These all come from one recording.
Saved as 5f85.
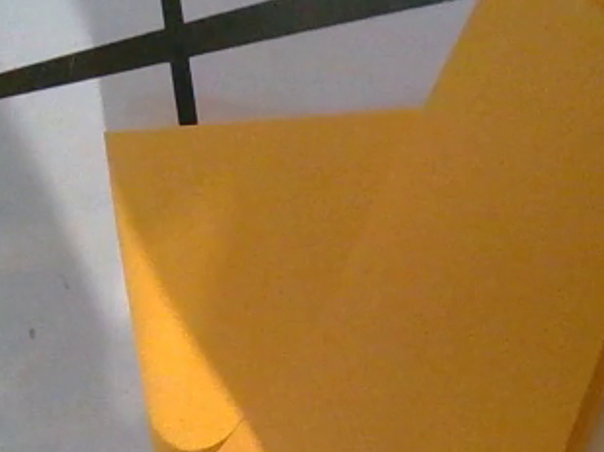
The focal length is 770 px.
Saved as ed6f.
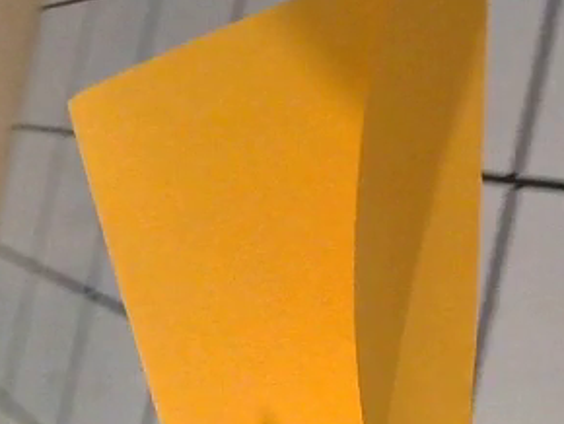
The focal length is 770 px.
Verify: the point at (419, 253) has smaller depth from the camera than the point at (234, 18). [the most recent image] yes
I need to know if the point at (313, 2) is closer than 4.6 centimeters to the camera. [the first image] no
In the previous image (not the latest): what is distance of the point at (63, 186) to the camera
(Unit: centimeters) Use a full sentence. The estimated depth of the point at (63, 186) from the camera is 12.6 centimeters.
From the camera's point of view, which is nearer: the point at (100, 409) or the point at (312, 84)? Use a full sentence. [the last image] Looking at the point at (100, 409) and the point at (312, 84), the camera sits closer to the point at (312, 84).
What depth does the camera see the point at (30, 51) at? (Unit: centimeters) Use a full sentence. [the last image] Relative to the camera, the point at (30, 51) sits at a depth of 66.5 centimeters.
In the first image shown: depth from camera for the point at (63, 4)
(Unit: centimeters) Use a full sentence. Seen from the camera, the point at (63, 4) lies at a depth of 11.7 centimeters.
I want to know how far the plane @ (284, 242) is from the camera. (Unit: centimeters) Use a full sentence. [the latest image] The distance from the camera to the plane @ (284, 242) comes out to 12.2 centimeters.
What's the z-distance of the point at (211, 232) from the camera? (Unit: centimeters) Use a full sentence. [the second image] Along the camera's viewing axis, the point at (211, 232) is 12.7 centimeters out.
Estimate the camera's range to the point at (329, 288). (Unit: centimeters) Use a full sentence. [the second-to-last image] The z-distance from the camera to the point at (329, 288) is 8.6 centimeters.
